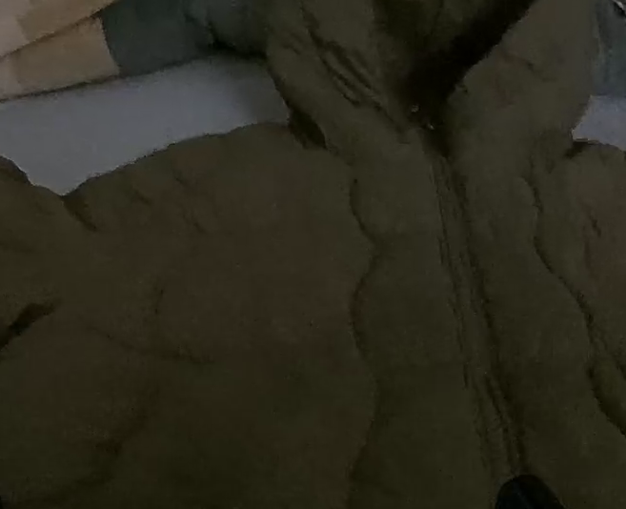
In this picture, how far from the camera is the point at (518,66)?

413 millimetres

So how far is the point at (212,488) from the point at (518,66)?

369 millimetres

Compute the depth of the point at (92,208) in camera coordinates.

364 millimetres

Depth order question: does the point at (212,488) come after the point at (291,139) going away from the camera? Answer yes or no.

no

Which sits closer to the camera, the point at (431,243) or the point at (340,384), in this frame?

the point at (340,384)

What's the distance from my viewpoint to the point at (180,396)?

234 millimetres

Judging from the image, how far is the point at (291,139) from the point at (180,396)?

237 millimetres

